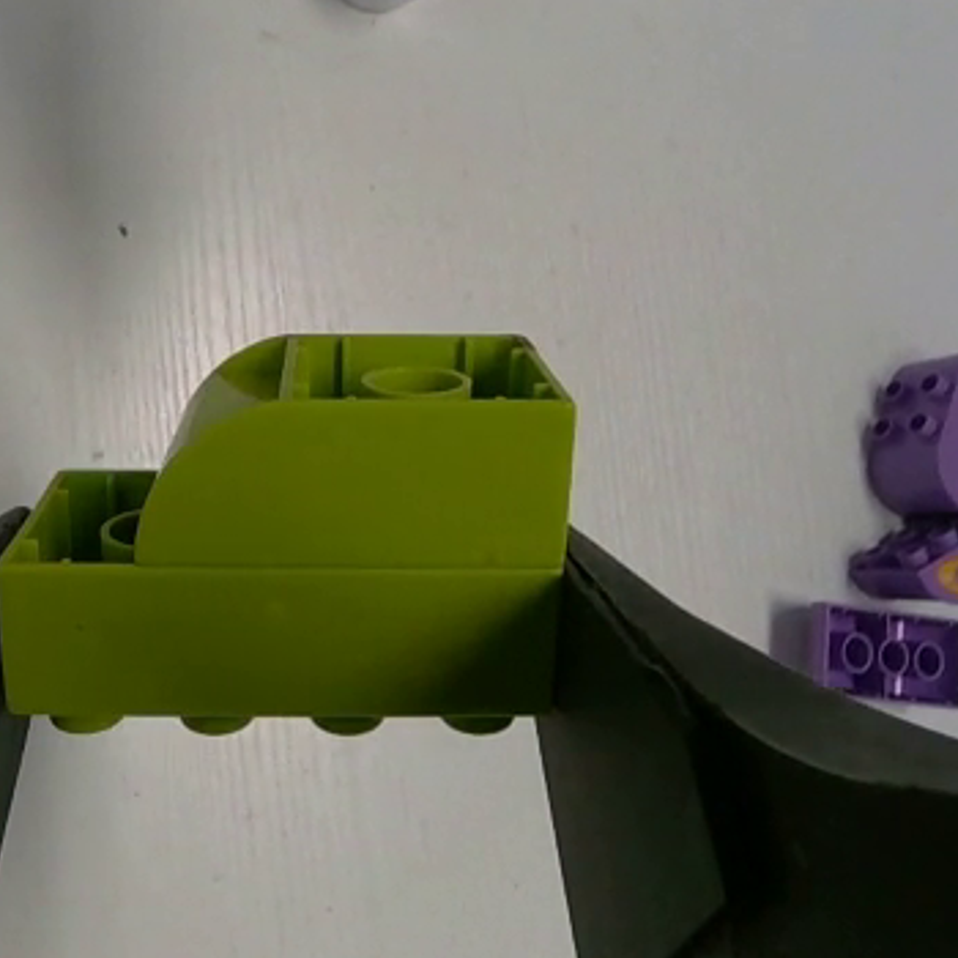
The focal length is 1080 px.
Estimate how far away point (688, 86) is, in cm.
39.5
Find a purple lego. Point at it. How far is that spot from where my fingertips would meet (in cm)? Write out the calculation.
Where the fingertips would meet: at (286, 538), depth: about 14.9 cm
Purple lego: at (948, 431), depth: about 37.5 cm
Forward = object depth - fingertip depth = 37.5 - 14.9 = 22.6 cm
Right of the fingertips: about 22.4 cm
Down from the fingertips: about -1.2 cm
Straight-line distance = sqrt(forward^2 + right^2 + down^2) = sqrt(22.6^2 + 22.4^2 + (-1.2)^2) = 31.8 cm
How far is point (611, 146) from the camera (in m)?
0.381
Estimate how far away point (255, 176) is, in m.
0.336
